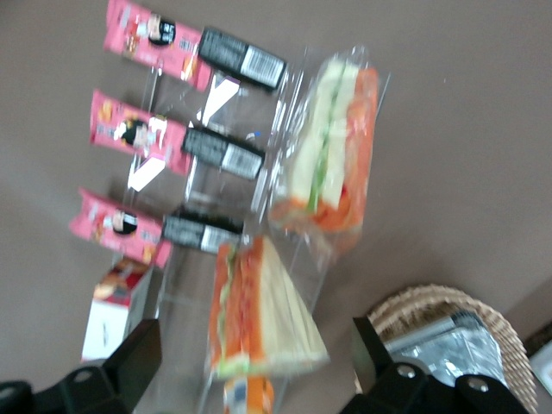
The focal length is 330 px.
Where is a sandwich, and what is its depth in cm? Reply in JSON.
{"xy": [263, 332], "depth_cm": 21.8}
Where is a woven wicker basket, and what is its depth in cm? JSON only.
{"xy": [417, 306], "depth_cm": 42.8}
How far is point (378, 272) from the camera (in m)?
0.48
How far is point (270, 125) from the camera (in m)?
0.43
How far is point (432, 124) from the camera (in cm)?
43.6
